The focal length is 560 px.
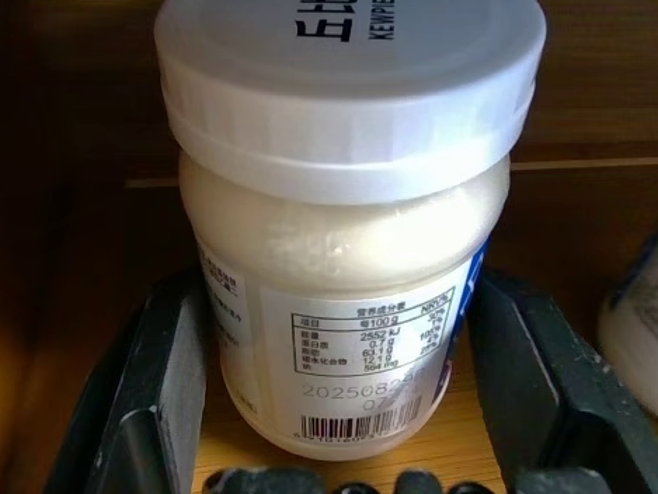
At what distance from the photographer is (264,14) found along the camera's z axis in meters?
0.075

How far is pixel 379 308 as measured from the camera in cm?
8.0

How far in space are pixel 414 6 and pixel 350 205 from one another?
3.1cm

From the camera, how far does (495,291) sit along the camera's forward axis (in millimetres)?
96

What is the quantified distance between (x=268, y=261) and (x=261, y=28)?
0.100ft

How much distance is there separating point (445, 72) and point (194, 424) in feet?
0.214

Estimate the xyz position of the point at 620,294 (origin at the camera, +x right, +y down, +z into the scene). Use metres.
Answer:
(0.069, 0.011, 0.134)

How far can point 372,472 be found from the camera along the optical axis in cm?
12.1

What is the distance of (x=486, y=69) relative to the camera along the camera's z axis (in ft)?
0.215

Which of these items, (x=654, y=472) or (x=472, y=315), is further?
(x=472, y=315)

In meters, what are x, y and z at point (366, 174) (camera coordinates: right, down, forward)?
(0.004, -0.008, 0.065)

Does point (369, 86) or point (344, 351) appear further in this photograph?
point (344, 351)

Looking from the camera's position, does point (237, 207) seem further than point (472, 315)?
No

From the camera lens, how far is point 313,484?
0.061m

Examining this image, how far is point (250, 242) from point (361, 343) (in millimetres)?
24

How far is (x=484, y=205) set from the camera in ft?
0.255

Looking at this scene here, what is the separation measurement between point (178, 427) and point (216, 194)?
1.32 inches

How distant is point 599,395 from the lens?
7.2 centimetres

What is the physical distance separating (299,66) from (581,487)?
0.057 m

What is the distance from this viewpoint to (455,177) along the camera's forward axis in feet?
0.227

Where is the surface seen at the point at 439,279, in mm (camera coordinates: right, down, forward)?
(16, 5, 80)
